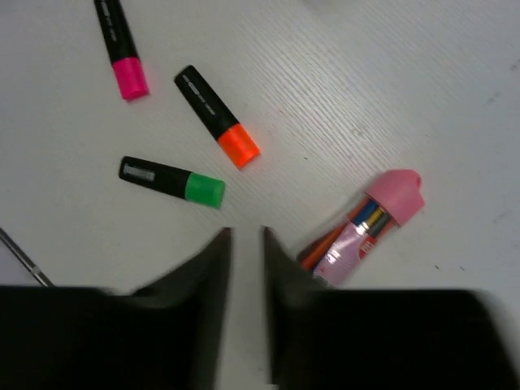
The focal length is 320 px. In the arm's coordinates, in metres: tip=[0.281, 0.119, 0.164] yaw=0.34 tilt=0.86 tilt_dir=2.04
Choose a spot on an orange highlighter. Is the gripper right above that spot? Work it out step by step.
Orange highlighter: pixel (215, 115)
Where the gripper would land: (277, 212)
Gap right in the image ≈ -0.055 m
Gap up in the image ≈ 0.087 m
Image right, in the arm's axes = (cos(yaw), sin(yaw)) = (cos(0.34), sin(0.34)) = (0.943, 0.333)
Image up, in the arm's axes = (-sin(yaw), cos(yaw)) = (-0.333, 0.943)
Move = gap right · image right + gap up · image up = -0.055 · (0.943, 0.333) + 0.087 · (-0.333, 0.943) = (-0.081, 0.064) m
Target = tip + move = (0.281, 0.119) + (-0.081, 0.064) = (0.200, 0.183) m
Length of the move = √((-0.081)² + 0.064²) = 0.103 m
Lined up (within 0.02 m)? 0.103 ≥ 0.02, so no
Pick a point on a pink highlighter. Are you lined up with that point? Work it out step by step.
Pink highlighter: pixel (125, 61)
Where the gripper would land: (277, 212)
Gap right in the image ≈ -0.141 m
Gap up in the image ≈ 0.139 m
Image right, in the arm's axes = (cos(yaw), sin(yaw)) = (cos(0.34), sin(0.34)) = (0.943, 0.333)
Image up, in the arm's axes = (-sin(yaw), cos(yaw)) = (-0.333, 0.943)
Move = gap right · image right + gap up · image up = -0.141 · (0.943, 0.333) + 0.139 · (-0.333, 0.943) = (-0.179, 0.084) m
Target = tip + move = (0.281, 0.119) + (-0.179, 0.084) = (0.102, 0.203) m
Length of the move = √((-0.179)² + 0.084²) = 0.198 m
Lined up (within 0.02 m)? 0.198 ≥ 0.02, so no
